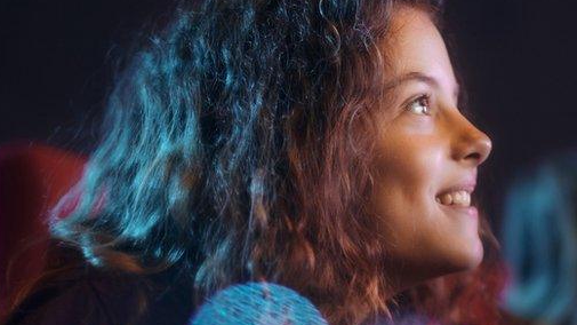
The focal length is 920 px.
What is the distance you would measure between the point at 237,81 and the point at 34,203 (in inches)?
10.8

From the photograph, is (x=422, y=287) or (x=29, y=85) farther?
(x=29, y=85)

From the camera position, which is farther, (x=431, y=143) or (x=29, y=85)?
(x=29, y=85)

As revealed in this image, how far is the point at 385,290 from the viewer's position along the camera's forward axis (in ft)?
2.50

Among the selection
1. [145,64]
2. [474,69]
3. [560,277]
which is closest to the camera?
[145,64]

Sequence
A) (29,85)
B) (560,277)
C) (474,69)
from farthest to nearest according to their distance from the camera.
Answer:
1. (474,69)
2. (560,277)
3. (29,85)

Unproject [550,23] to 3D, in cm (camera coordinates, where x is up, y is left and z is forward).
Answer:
(27, -52, 181)

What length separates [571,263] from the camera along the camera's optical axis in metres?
1.36

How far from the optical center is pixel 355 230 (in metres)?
0.74

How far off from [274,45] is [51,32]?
49 centimetres

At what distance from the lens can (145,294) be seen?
69cm

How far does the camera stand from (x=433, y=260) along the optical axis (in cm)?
71

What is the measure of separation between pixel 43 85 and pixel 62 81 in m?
0.03

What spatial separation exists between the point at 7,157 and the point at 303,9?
34cm

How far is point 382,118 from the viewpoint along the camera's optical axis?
73cm

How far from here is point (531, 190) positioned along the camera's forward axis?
148 cm

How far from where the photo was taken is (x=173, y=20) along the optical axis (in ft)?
2.80

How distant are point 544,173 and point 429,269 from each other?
854 mm

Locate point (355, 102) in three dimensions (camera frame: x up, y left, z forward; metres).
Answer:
(0.05, -0.05, 0.73)

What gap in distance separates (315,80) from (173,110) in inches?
5.0

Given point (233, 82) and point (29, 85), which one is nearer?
point (233, 82)

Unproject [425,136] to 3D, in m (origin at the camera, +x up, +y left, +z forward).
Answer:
(0.02, -0.11, 0.71)

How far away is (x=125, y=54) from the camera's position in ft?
3.08
